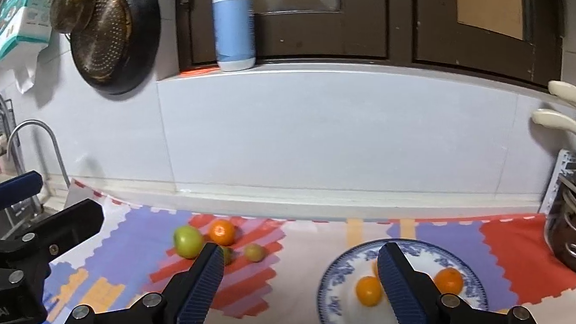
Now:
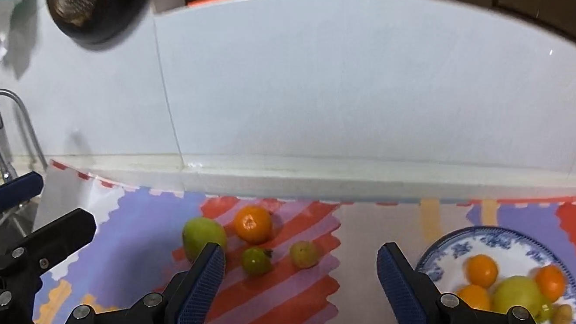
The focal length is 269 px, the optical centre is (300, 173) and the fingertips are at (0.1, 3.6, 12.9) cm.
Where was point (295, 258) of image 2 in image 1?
[247, 254]
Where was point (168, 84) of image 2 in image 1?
[167, 130]
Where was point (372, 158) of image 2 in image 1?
[310, 188]
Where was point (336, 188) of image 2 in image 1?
[284, 210]
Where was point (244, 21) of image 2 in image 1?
[219, 89]
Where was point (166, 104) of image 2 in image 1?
[165, 144]
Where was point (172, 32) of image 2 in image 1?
[170, 93]
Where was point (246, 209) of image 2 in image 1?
[218, 221]
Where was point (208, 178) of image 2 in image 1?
[194, 201]
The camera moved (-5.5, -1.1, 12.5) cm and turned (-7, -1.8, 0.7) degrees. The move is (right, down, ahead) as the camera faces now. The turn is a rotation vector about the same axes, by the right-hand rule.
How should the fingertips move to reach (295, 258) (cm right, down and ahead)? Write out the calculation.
Same point in image 1: (247, 254)
Lens distortion: too large to triangulate
Estimated depth: about 24.5 cm
Right of the camera: about -0.5 cm
Down from the camera: about 8.0 cm
From the fingertips = (right, down, depth) - fingertips = (-0.5, 8.0, 24.5) - (0.1, 3.6, 12.9) = (-0.6, 4.4, 11.6) cm
Would closing now pinch that exact spot? no
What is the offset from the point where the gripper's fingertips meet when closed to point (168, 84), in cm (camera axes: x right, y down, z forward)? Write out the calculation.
Same point in image 1: (167, 130)
Lens distortion: too large to triangulate
Estimated depth: about 28.4 cm
Right of the camera: about -15.9 cm
Down from the camera: about -10.7 cm
From the fingertips = (right, down, depth) - fingertips = (-15.9, -10.7, 28.4) - (0.1, 3.6, 12.9) = (-16.0, -14.3, 15.5) cm
Would closing now pinch that exact spot? no
